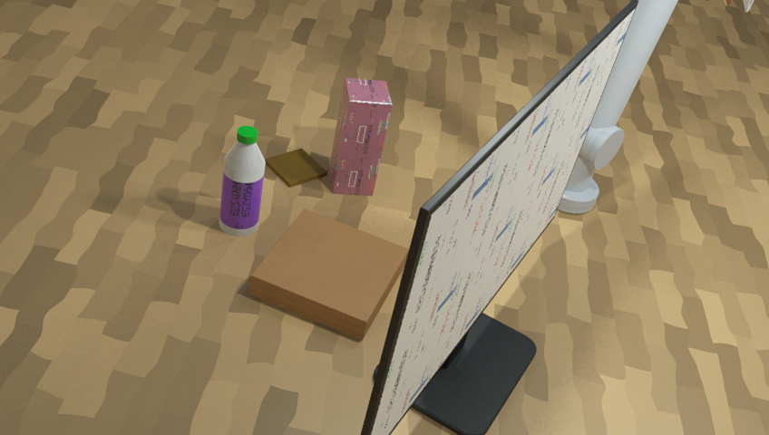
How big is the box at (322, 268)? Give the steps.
Real span ~ 18.5 cm
Endpoints: (272, 248), (387, 295)
Span in the image = sqrt((387 - 272)**2 + (295 - 248)**2) = 124 px
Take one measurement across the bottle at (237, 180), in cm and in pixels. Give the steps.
Real span ~ 5.9 cm
Endpoints: (222, 179), (262, 182)
Span in the image = sqrt((262 - 222)**2 + (182 - 179)**2) = 40 px
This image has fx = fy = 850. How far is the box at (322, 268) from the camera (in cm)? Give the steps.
Distance from the camera = focal length * real span / span in the image = 850 * 18.5 / 124 = 126.8 cm
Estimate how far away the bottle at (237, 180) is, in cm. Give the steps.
Distance from the camera = focal length * real span / span in the image = 850 * 5.9 / 40 = 125.4 cm
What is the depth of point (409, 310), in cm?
77.7
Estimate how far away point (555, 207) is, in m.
1.318
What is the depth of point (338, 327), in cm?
119.5
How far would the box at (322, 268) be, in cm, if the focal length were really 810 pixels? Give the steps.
Distance from the camera = focal length * real span / span in the image = 810 * 18.5 / 124 = 120.8 cm
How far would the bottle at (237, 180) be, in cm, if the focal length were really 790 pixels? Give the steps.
Distance from the camera = focal length * real span / span in the image = 790 * 5.9 / 40 = 116.5 cm
